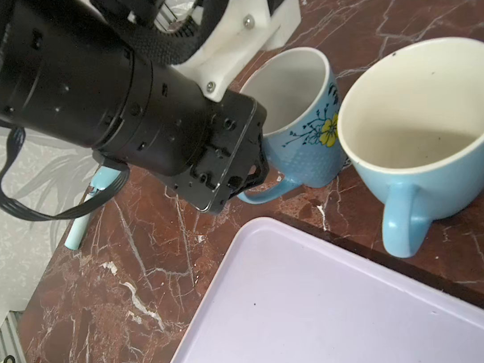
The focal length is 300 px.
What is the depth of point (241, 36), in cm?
17.3
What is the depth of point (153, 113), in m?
0.150
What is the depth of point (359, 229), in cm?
27.0
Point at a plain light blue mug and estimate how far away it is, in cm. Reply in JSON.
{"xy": [425, 128], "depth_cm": 23.1}
